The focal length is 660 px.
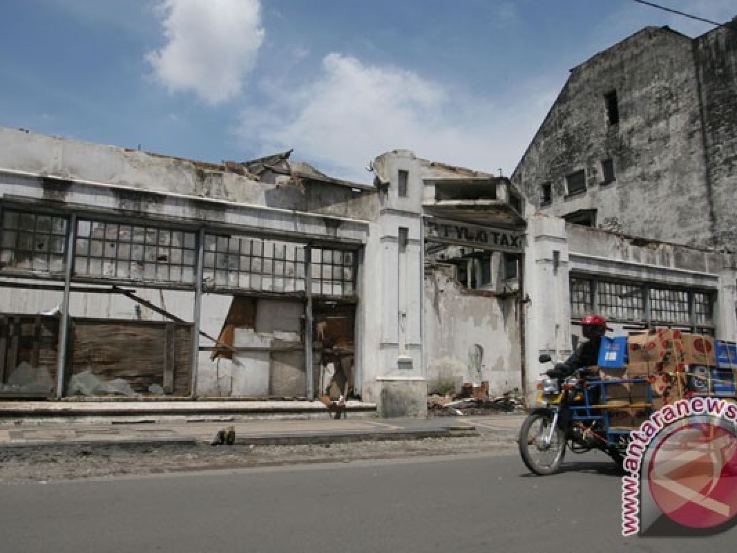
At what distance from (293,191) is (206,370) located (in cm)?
411

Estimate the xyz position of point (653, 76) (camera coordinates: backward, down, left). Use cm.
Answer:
(-2719, -817, -1163)

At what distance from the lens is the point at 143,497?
5.62 metres

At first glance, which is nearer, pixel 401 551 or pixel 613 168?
pixel 401 551

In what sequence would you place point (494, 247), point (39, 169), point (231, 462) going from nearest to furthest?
point (231, 462), point (39, 169), point (494, 247)

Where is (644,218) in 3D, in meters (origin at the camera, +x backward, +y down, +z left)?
(-26.97, -2.34, -11.17)

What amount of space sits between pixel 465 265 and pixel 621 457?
14.9m

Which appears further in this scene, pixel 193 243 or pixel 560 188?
pixel 560 188

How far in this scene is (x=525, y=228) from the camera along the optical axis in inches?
682

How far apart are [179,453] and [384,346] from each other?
20.8ft

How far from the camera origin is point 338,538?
4.38 metres

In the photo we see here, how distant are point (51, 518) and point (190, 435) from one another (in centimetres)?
503

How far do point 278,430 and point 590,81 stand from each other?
980 inches

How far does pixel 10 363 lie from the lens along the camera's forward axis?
37.3ft

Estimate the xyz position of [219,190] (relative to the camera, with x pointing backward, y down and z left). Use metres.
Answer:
(-13.26, -1.72, 2.96)

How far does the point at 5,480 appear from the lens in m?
6.52

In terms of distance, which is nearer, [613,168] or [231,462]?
[231,462]

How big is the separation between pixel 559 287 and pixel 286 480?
12415mm

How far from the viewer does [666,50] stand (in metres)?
26.7

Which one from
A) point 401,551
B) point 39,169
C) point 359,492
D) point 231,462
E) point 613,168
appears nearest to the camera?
point 401,551

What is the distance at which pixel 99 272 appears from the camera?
1219 cm

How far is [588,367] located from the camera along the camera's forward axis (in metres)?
7.36

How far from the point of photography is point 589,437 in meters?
7.17
